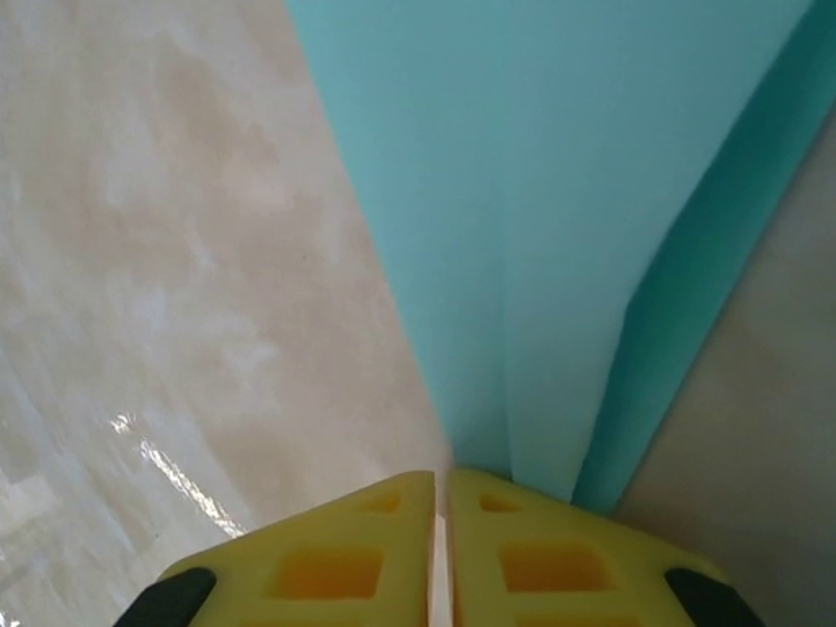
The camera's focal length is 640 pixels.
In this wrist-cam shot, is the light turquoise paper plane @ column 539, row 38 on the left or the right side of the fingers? right
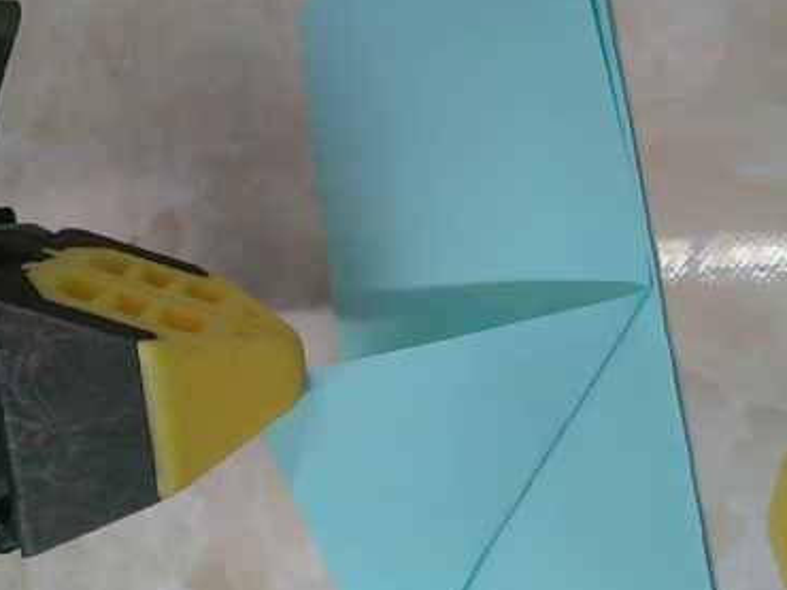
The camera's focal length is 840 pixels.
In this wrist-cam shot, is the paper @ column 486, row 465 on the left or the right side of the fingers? right
